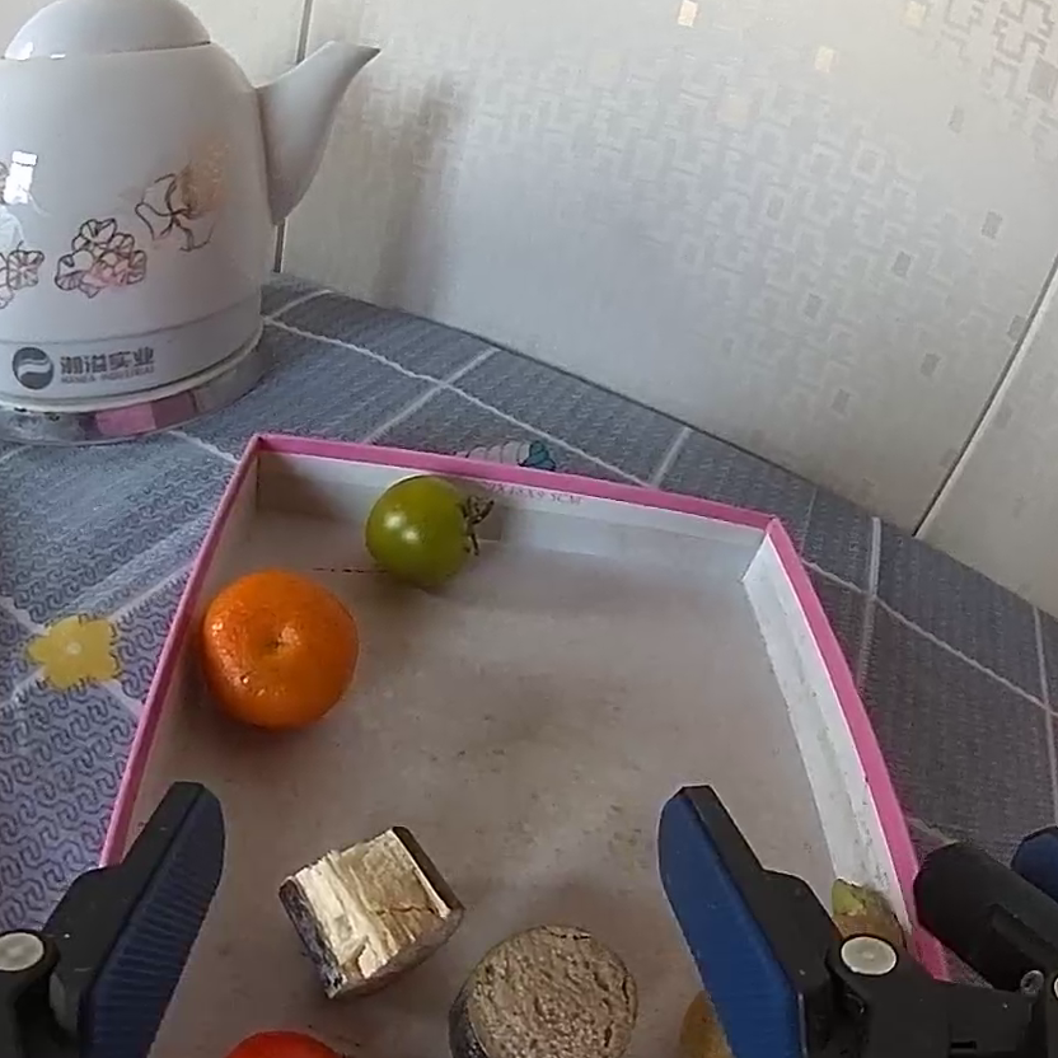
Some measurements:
(1) Is the width of the orange at (279, 638) above 4 inches? (Y/N)
Solution: N
(2) Find the distance between the tray at (632, 644) and the camera. Use inches.
Solution: It's about 9.7 inches away.
(3) Between the orange at (279, 638) and the tray at (632, 644), how far is it in inches?
Solution: Looks like 4.6 inches.
